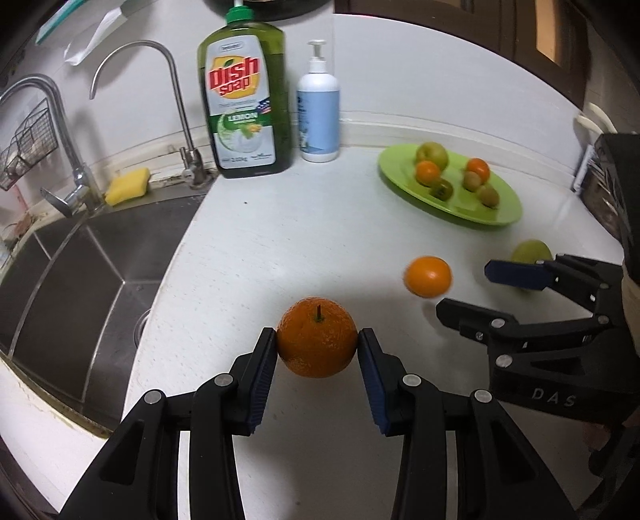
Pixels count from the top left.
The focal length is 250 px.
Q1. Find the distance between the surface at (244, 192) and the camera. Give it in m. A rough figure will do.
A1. approximately 0.29 m

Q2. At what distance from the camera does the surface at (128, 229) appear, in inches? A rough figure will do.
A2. approximately 14 in

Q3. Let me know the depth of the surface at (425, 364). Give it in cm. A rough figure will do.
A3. approximately 14 cm

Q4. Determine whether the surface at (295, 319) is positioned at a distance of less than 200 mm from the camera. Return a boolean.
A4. true

